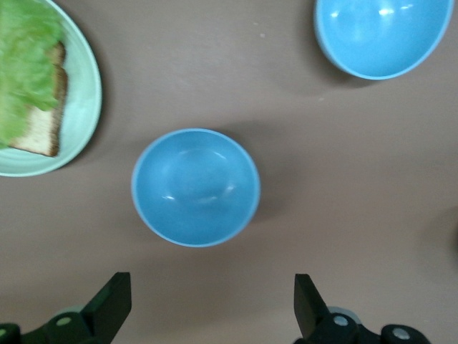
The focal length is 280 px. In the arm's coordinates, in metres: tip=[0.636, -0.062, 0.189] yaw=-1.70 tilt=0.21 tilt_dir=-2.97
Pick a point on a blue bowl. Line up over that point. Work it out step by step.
Blue bowl: at (196, 185)
Spot straight below the gripper: (212, 183)
Offset right in the picture ~ -0.020 m
Offset up in the picture ~ -0.003 m
Picture right, in the arm's axes = (cos(yaw), sin(yaw)) = (cos(-1.70), sin(-1.70)) = (-0.129, -0.992)
Picture up, in the arm's axes = (-sin(yaw), cos(yaw)) = (0.992, -0.129)
Move = offset right * picture right + offset up * picture up = -0.020 * (-0.129, -0.992) + (-0.003) * (0.992, -0.129) = (0.000, 0.020) m
Goal = tip + move = (0.636, -0.062) + (0.000, 0.020) = (0.636, -0.042) m
Length of the move = sqrt(0.000**2 + 0.020**2) = 0.02000 m
Lined up already (within 0.02 m)? 0.02000 >= 0.02, so no
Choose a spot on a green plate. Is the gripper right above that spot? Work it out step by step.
Green plate: at (83, 104)
Spot straight below the gripper: (212, 183)
Offset right in the picture ~ -0.141 m
Offset up in the picture ~ 0.098 m
Picture right, in the arm's axes = (cos(yaw), sin(yaw)) = (cos(-1.70), sin(-1.70)) = (-0.129, -0.992)
Picture up, in the arm's axes = (-sin(yaw), cos(yaw)) = (0.992, -0.129)
Move = offset right * picture right + offset up * picture up = -0.141 * (-0.129, -0.992) + 0.098 * (0.992, -0.129) = (0.115, 0.127) m
Goal = tip + move = (0.636, -0.062) + (0.115, 0.127) = (0.751, 0.065) m
Length of the move = sqrt(0.115**2 + 0.127**2) = 0.171 m
Lined up (within 0.02 m)? 0.171 >= 0.02, so no
